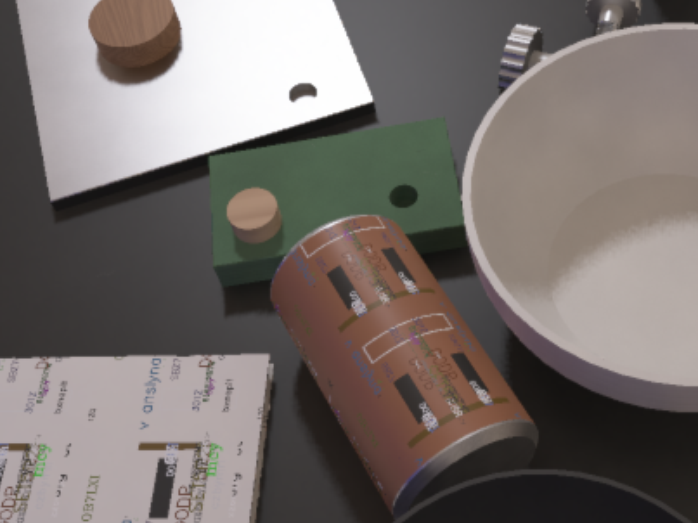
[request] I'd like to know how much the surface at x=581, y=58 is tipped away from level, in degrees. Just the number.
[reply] 86
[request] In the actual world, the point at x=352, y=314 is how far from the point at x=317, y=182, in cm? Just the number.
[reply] 12
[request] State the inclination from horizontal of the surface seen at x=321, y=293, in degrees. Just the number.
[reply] 29
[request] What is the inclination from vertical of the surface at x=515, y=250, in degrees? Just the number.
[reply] 43
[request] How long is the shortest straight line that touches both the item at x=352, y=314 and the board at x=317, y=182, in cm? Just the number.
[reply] 1
